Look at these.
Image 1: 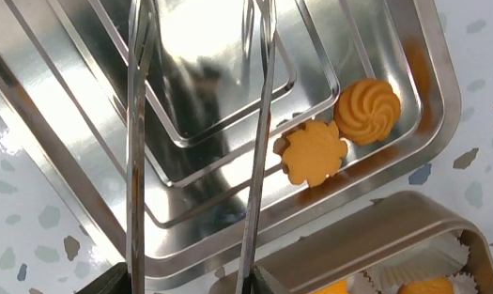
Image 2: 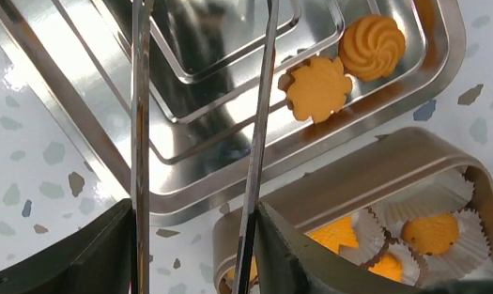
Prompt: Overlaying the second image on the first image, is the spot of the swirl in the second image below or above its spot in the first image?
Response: above

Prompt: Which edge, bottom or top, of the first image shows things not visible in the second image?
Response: top

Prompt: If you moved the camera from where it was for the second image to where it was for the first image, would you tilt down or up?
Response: up

